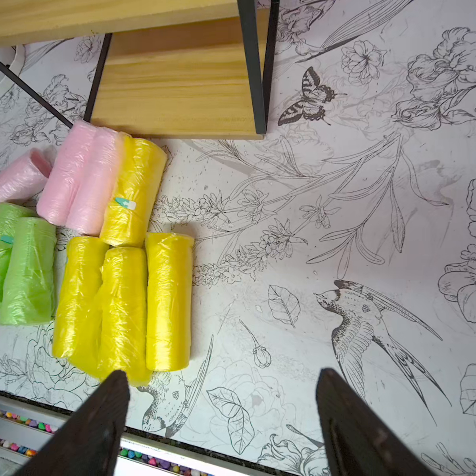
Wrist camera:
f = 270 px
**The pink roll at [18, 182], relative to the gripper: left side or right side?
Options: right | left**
left

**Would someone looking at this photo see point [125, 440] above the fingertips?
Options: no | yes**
no

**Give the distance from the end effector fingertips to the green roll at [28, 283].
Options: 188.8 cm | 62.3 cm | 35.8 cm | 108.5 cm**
35.8 cm

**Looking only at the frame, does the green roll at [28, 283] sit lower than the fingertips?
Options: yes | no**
no

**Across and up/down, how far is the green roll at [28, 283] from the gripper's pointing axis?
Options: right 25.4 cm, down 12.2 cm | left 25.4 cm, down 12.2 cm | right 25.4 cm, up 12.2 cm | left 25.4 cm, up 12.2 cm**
left 25.4 cm, down 12.2 cm

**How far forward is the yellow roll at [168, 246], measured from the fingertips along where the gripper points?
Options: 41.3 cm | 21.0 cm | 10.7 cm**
21.0 cm

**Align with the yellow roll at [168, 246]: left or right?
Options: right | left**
left

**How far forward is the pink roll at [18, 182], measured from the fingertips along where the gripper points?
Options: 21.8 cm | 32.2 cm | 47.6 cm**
32.2 cm

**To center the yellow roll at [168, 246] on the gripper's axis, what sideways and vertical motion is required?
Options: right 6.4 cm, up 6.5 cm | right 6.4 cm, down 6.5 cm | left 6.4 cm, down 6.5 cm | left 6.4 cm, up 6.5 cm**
left 6.4 cm, down 6.5 cm

